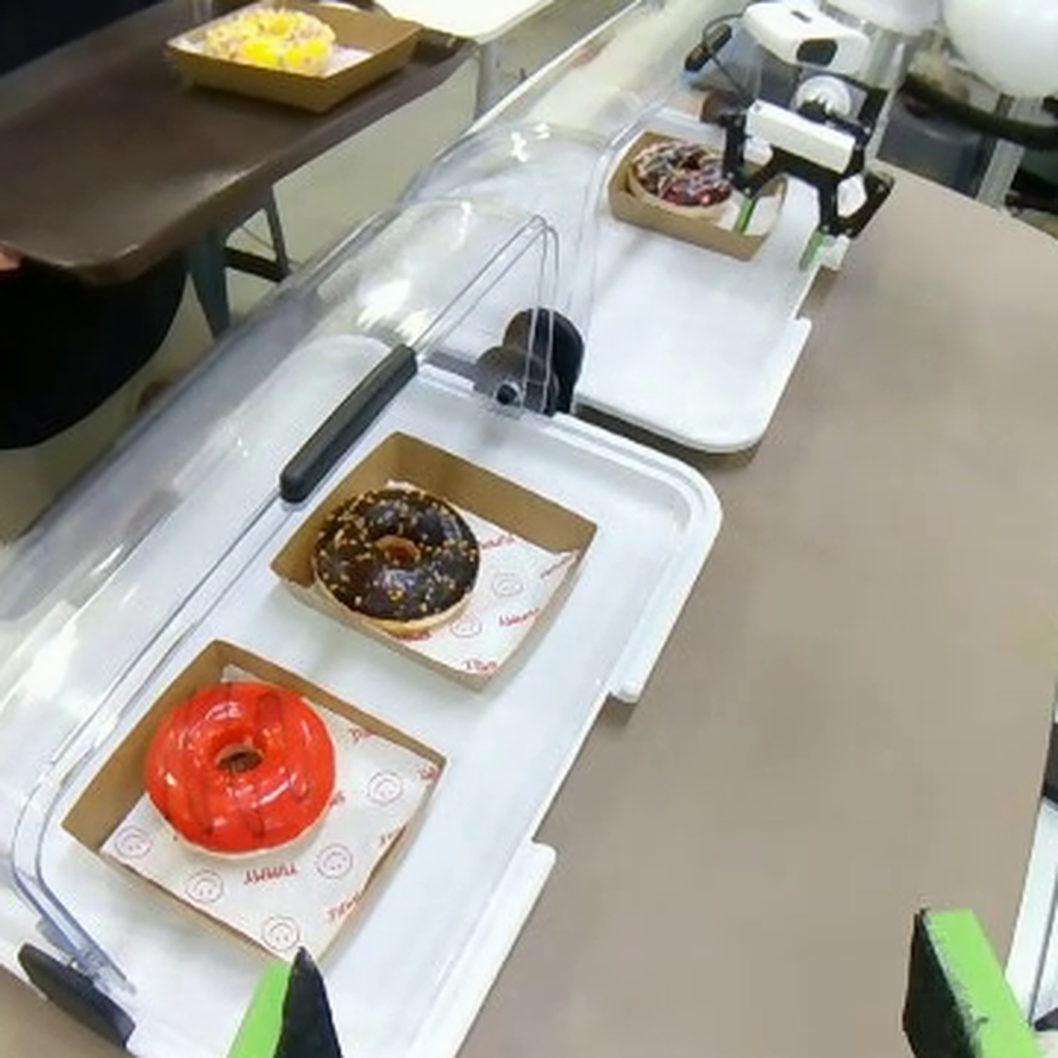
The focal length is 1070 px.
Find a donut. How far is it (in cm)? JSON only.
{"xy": [242, 762], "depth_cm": 50.5}
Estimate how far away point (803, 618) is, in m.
0.637
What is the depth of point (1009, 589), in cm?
67.5
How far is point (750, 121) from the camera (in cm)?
66.1
